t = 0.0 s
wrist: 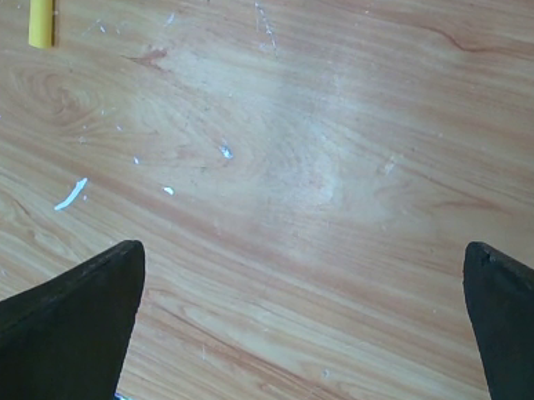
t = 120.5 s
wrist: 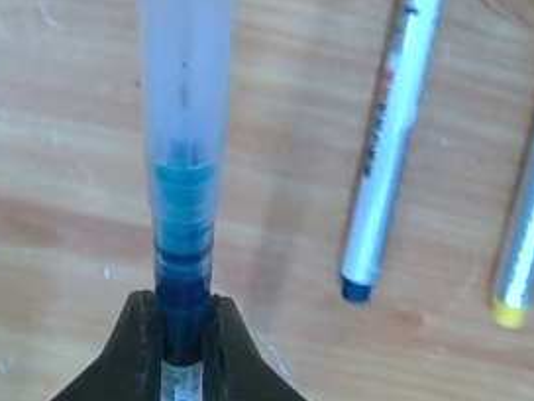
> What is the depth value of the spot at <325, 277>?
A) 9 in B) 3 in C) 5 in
A
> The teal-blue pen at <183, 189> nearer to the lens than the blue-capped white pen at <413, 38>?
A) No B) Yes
B
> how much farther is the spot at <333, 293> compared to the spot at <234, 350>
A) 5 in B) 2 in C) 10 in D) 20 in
A
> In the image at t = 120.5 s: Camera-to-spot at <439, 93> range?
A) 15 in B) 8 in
B
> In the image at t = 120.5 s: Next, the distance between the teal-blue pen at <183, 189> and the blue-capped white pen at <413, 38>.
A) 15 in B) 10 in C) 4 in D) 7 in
C
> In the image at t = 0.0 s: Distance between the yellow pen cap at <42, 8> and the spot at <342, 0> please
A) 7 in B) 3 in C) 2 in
A
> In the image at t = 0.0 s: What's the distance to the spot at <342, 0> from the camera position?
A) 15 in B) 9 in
B
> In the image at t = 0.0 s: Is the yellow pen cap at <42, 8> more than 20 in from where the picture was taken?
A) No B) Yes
A
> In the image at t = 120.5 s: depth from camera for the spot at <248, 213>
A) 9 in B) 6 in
A
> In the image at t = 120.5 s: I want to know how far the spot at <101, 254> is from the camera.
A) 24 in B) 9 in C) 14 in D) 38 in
B
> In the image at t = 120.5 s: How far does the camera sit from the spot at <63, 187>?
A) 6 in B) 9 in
B
